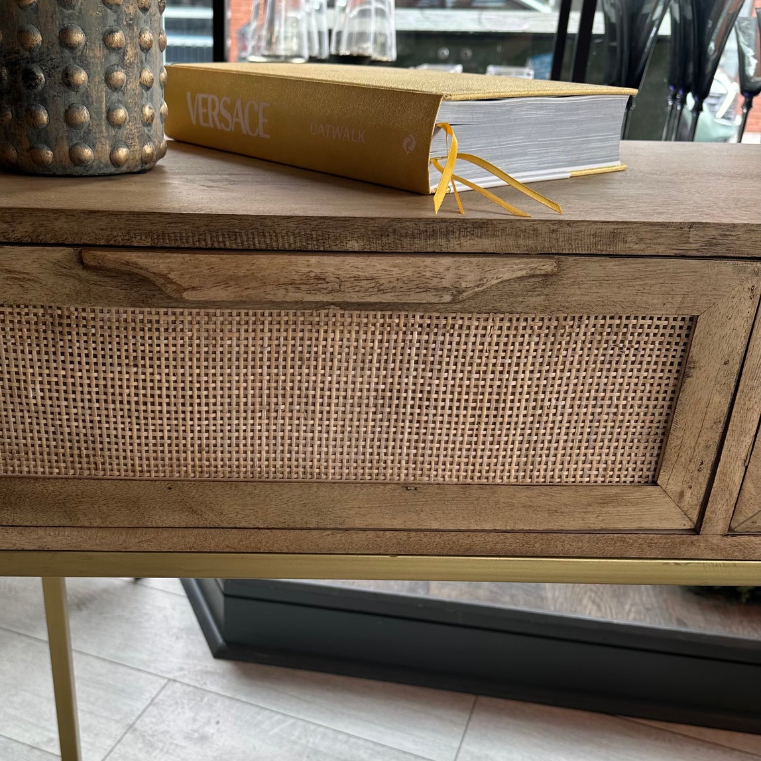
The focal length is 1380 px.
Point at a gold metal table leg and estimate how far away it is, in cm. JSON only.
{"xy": [63, 678], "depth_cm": 135.6}
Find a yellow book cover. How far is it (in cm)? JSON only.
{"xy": [338, 113], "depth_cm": 88.6}
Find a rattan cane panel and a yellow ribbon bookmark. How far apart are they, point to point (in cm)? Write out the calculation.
Rattan cane panel: at (313, 396), depth: about 86.6 cm
Yellow ribbon bookmark: at (485, 166), depth: about 84.9 cm
Difference across the image: about 17.6 cm
Depth difference = 86.6 - 84.9 = 1.7 cm
Total distance = sqrt(difference across the image^2 + depth difference^2) = sqrt(17.6^2 + 1.7^2) = 17.7 cm
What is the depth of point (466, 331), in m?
0.85
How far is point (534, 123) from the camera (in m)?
0.90
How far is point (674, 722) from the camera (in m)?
1.59
